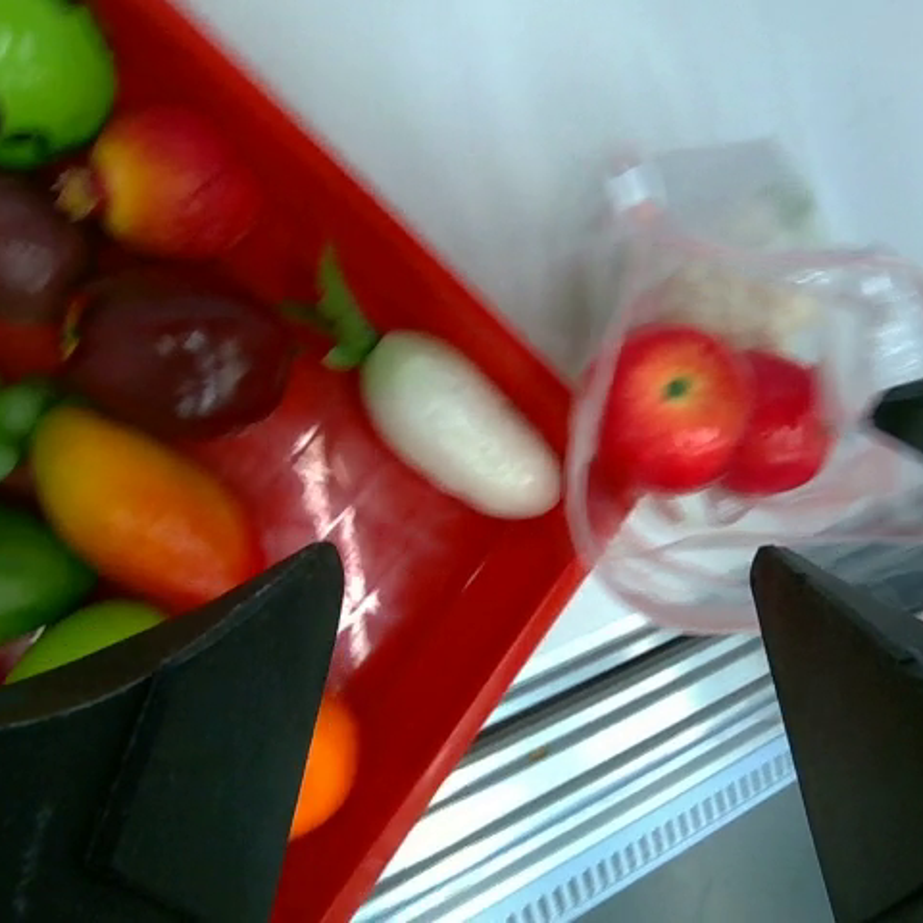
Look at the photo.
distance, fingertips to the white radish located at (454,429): 23 cm
